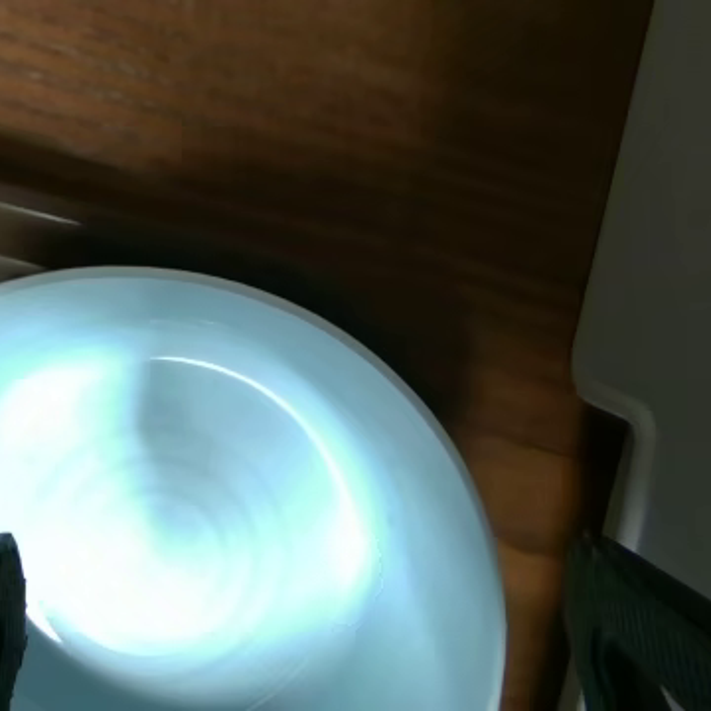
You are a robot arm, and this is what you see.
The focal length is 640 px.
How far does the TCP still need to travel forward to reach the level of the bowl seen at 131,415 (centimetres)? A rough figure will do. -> 5 cm
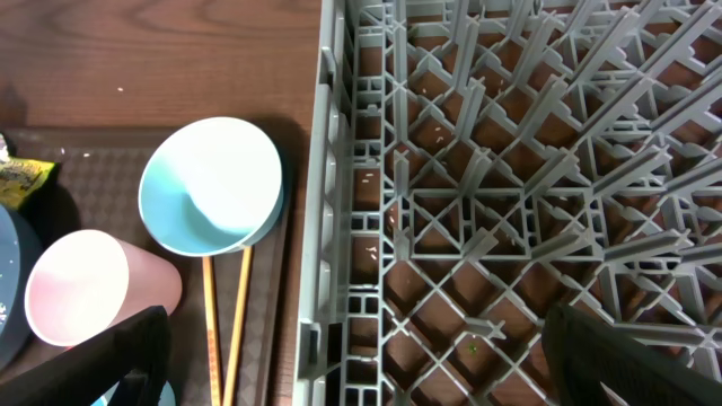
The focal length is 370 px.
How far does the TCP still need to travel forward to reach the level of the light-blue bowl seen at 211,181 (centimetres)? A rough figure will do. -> 24 cm
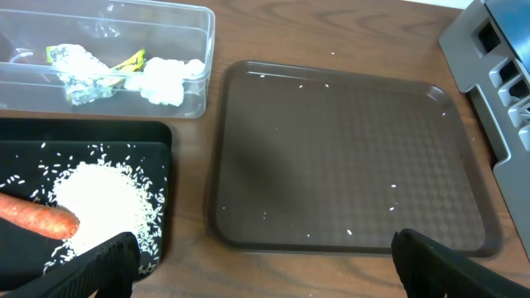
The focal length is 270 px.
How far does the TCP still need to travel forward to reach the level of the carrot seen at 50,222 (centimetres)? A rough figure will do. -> 15 cm
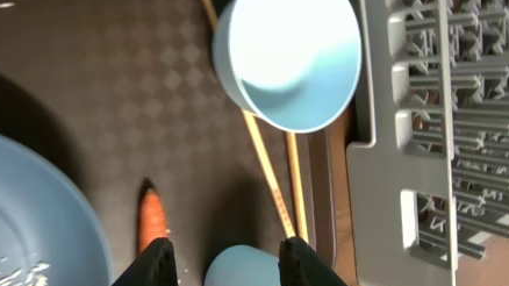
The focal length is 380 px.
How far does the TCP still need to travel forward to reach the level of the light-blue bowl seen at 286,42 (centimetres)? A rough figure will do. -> 24 cm
